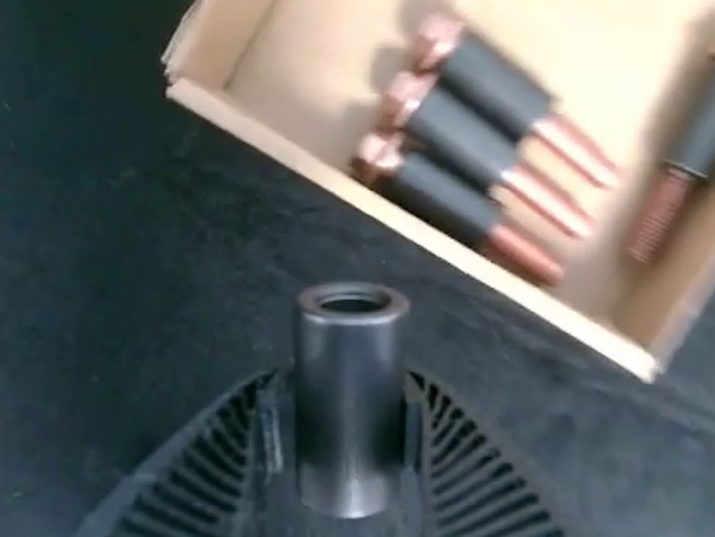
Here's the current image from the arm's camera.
Input: What's the camera depth reading for the spot at pixel [156, 105] in inches?
Output: Approximately 9 inches.
Input: If you stretched a string from the spot at pixel [262, 220] straight to the spot at pixel [342, 102], how long would it be in inches?
Output: Approximately 2 inches.
Input: Who's farther from the camera here, the spot at pixel [510, 522] or the spot at pixel [342, 102]?
Output: The spot at pixel [342, 102].
Input: Judge whether the spot at pixel [505, 147] lies more than 5 inches away from the camera.
Output: Yes.
